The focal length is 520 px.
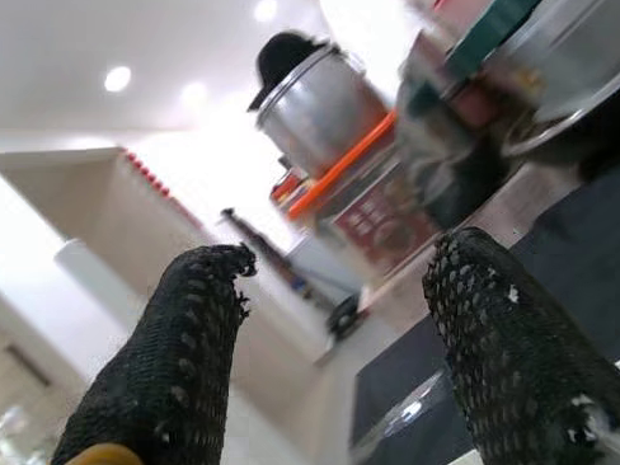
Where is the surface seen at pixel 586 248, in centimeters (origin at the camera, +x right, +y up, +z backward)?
(30.1, -1.7, -57.2)

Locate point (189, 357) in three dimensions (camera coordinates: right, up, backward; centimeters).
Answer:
(-1.6, -1.6, -6.6)

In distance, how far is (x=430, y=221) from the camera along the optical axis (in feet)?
3.43

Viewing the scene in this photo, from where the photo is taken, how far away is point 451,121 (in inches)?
40.92

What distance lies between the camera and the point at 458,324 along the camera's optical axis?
8.5 cm

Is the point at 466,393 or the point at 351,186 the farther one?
the point at 351,186

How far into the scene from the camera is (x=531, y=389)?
0.07 m

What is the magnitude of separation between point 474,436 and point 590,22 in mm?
719

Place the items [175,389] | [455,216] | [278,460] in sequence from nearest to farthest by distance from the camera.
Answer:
1. [175,389]
2. [278,460]
3. [455,216]

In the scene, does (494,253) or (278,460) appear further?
(278,460)

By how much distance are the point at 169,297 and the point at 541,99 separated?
33.15 inches

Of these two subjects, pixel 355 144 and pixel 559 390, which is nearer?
pixel 559 390

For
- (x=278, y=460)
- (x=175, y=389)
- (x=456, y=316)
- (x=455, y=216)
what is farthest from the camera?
(x=455, y=216)

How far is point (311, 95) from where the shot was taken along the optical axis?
3.598ft

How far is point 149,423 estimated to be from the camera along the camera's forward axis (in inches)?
2.35

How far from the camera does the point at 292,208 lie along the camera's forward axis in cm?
113.1

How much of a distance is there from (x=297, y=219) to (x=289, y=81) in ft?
0.96

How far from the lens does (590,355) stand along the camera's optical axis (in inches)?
2.60

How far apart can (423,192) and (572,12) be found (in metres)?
0.44

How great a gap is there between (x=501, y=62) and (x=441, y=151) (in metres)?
0.26

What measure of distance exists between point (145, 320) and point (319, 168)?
108.5 cm

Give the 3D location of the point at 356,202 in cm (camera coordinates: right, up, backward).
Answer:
(9.5, 6.1, -107.3)

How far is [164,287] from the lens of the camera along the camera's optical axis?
78 mm
